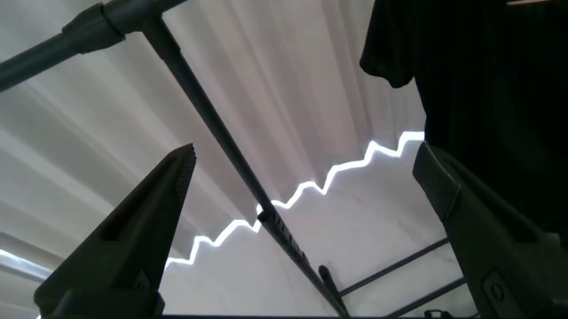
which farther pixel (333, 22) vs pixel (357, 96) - pixel (357, 96)
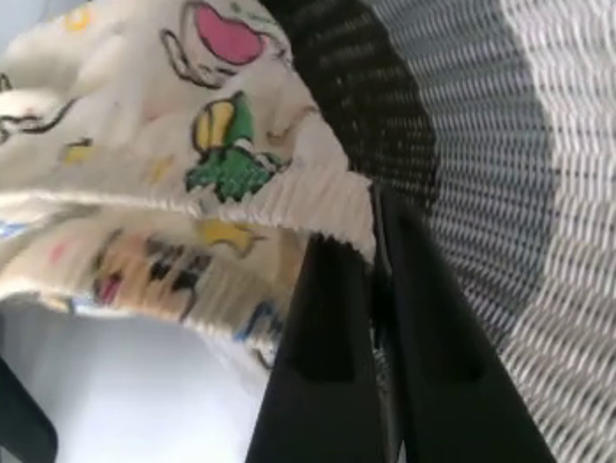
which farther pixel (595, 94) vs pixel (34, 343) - pixel (34, 343)
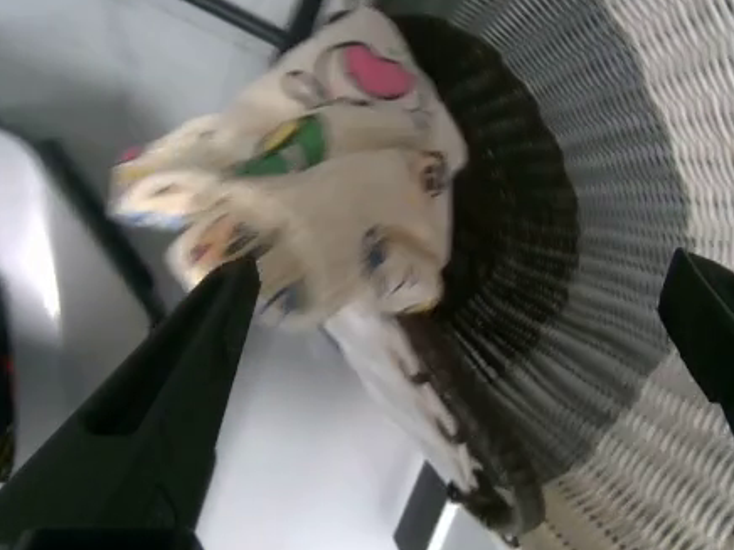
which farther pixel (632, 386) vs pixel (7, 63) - pixel (7, 63)
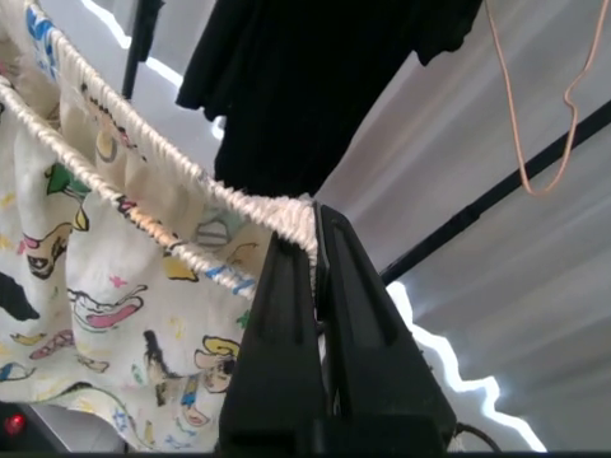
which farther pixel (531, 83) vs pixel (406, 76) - pixel (406, 76)
